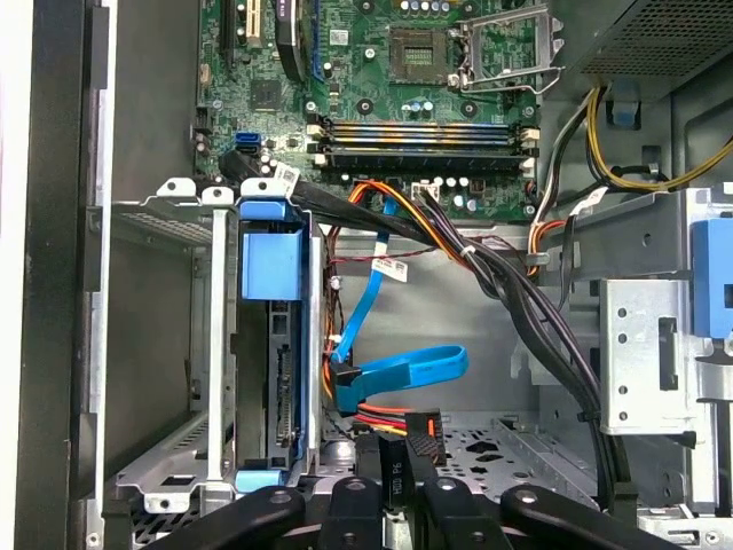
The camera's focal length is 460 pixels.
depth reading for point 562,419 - 29cm.
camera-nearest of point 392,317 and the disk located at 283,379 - The disk located at 283,379.
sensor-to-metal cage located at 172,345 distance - 29cm.
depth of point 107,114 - 17cm.
